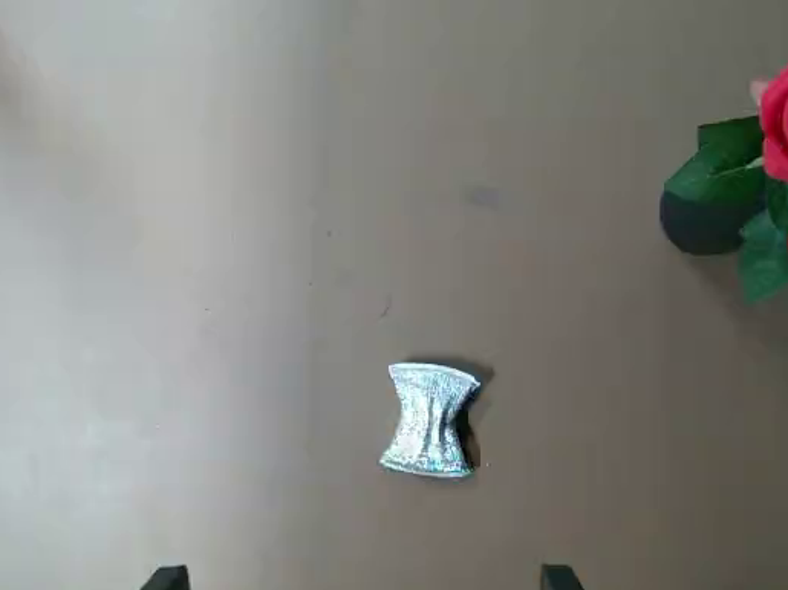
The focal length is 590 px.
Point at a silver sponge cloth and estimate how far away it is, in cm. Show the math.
Pixel: (433, 392)
Opposite edges: (424, 474), (435, 364)
Span in the image = √((435 - 424)² + (474 - 364)²) = 111 px
Physical span ≈ 11.8 cm
Depth = focal length · physical span / span in the image = 590 · 11.8 / 111 = 62.7 cm
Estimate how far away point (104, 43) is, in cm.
61.7
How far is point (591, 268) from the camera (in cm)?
61.1
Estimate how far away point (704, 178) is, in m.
0.315
